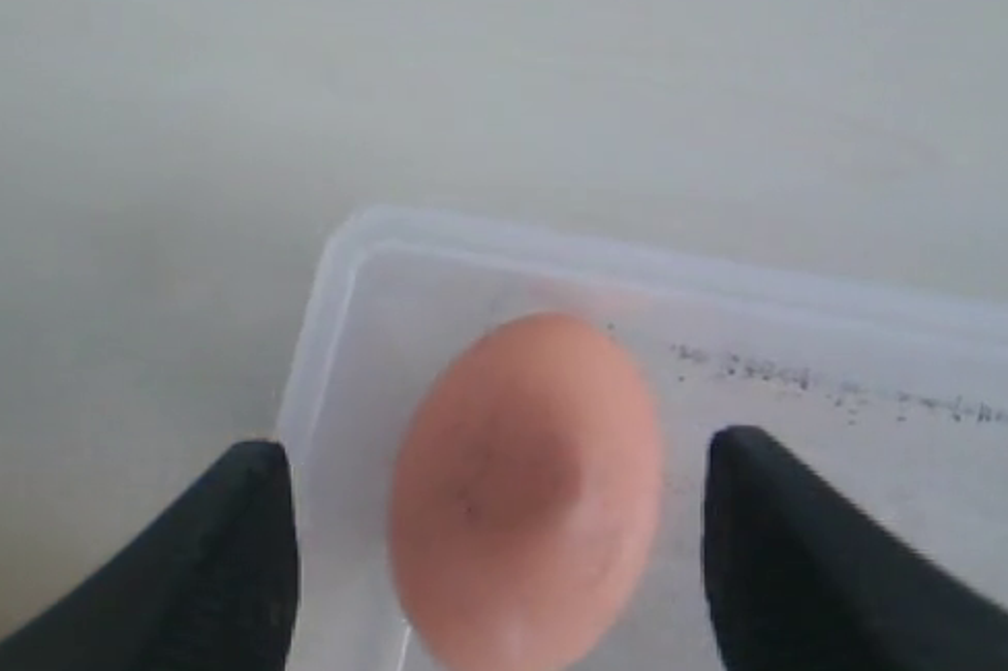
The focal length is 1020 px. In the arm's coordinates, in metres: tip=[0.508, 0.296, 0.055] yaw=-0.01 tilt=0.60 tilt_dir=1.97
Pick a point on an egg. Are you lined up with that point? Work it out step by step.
Egg: at (529, 494)
Going straight down, the gripper lands at: (542, 497)
Error right in the image ~ -0.002 m
Error up in the image ~ 0.001 m
Image right, in the arm's axes = (cos(yaw), sin(yaw)) = (cos(-0.01), sin(-0.01)) = (1.000, -0.010)
Image up, in the arm's axes = (-sin(yaw), cos(yaw)) = (0.010, 1.000)
Move = error right * image right + error up * image up = -0.002 * (1.000, -0.010) + 0.001 * (0.010, 1.000) = (-0.002, 0.001) m
New position = tip + move = (0.508, 0.296) + (-0.002, 0.001) = (0.506, 0.297) m
Distance to move = sqrt((-0.002)**2 + 0.001**2) = 0.002 m
Lined up (within 0.02 m)? 0.002 < 0.02, so yes
